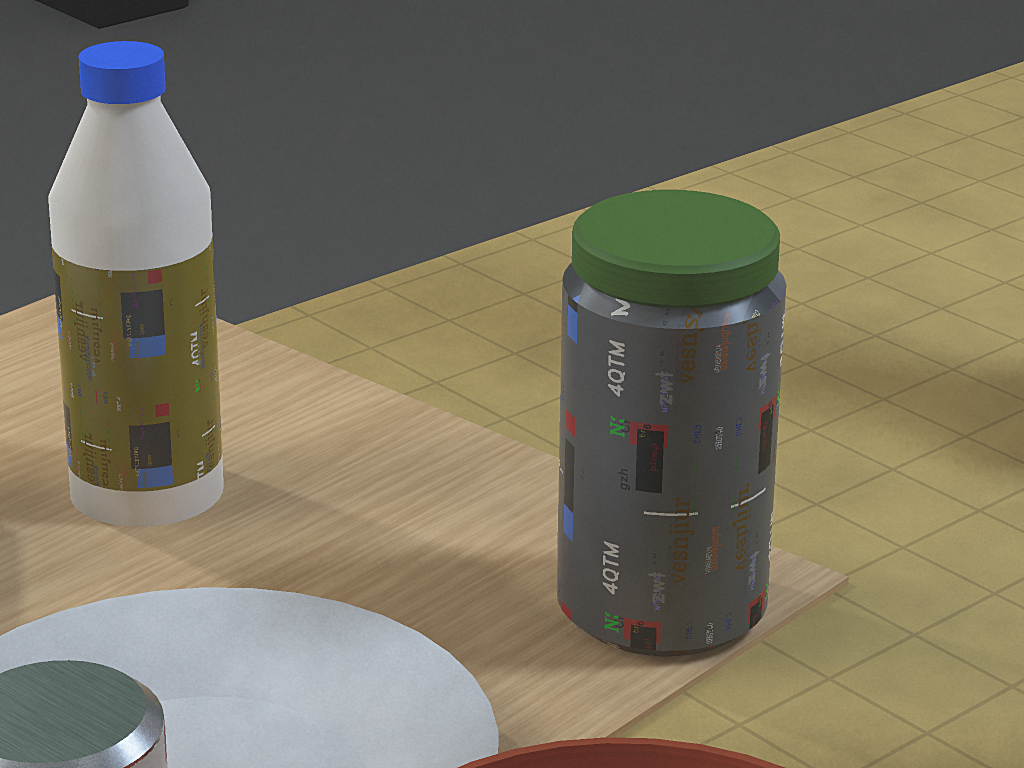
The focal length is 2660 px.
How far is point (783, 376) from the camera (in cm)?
112.3
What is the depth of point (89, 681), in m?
0.65
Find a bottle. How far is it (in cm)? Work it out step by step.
Pixel: (135, 301)
Edge pixels: (118, 41), (151, 525)
Span in the image = √((151 − 118)² + (525 − 41)²) = 485 px
Actual span ≈ 18.1 cm
Depth = focal length × actual span / span in the image = 2660 × 18.1 / 485 = 99.3 cm
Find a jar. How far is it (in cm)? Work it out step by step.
Pixel: (669, 420)
Edge pixels: (666, 655), (676, 190)
Span in the image = √((676 − 666)² + (655 − 190)²) = 465 px
Actual span ≈ 15.8 cm
Depth = focal length × actual span / span in the image = 2660 × 15.8 / 465 = 90.4 cm
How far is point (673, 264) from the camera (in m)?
0.85
